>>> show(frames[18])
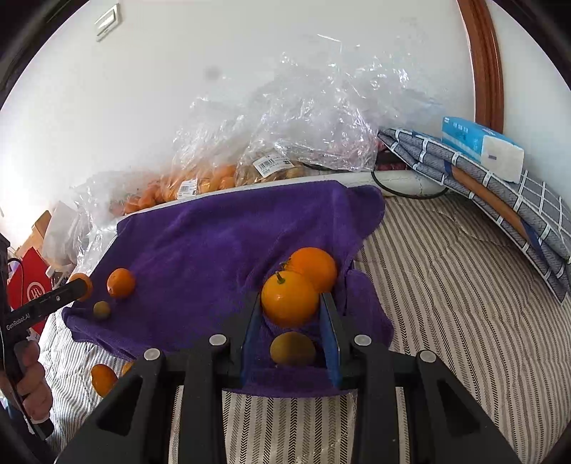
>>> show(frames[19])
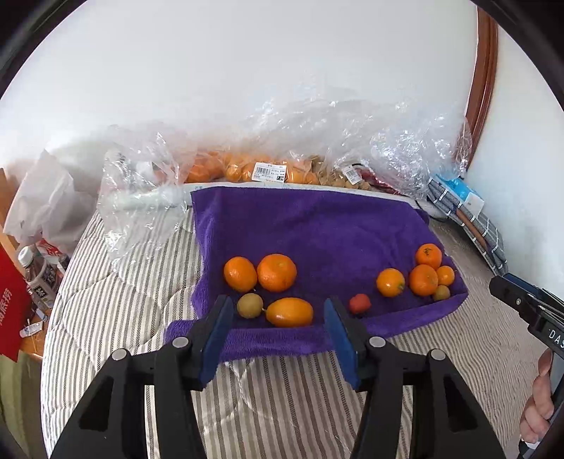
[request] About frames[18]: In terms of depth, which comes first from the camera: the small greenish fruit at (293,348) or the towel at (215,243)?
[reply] The small greenish fruit
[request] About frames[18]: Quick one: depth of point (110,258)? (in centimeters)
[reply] 24.2 centimetres
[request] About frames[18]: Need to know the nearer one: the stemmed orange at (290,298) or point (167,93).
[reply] The stemmed orange at (290,298)
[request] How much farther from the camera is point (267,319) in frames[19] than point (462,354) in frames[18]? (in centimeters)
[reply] 9.1 centimetres
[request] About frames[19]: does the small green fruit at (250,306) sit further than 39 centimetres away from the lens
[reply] No
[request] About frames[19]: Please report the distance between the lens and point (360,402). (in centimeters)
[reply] 14.9 centimetres
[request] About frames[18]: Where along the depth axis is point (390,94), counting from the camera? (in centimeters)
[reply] 16.3 centimetres
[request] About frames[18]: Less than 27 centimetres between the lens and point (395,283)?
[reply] Yes
